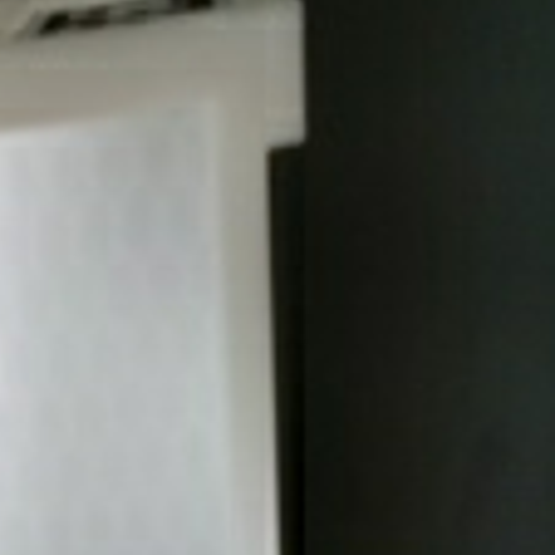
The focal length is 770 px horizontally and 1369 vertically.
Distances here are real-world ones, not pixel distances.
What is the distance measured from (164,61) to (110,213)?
4.6 centimetres

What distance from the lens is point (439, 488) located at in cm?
13.6

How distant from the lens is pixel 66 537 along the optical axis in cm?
12.7

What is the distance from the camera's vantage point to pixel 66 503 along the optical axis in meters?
0.126

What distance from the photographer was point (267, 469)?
0.278 ft

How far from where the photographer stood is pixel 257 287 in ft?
0.268

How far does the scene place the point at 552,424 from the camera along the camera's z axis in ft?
0.449

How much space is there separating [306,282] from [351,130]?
15 millimetres

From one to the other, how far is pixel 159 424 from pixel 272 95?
0.187 ft

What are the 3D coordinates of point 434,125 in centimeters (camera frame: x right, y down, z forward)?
(2.4, -1.3, 12.6)

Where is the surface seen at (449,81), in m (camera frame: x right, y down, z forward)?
(0.026, -0.017, 0.125)

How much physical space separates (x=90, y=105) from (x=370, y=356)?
0.066 metres

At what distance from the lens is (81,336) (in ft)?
0.401

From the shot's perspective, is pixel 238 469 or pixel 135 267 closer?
pixel 238 469

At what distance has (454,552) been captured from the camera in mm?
138

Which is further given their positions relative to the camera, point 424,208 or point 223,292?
point 424,208

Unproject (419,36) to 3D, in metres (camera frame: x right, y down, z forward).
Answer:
(0.021, -0.020, 0.123)

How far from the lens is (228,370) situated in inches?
3.25

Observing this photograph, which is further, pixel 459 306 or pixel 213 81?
pixel 459 306

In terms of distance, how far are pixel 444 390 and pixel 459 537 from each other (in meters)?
0.016

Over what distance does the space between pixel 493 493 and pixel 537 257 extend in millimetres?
24
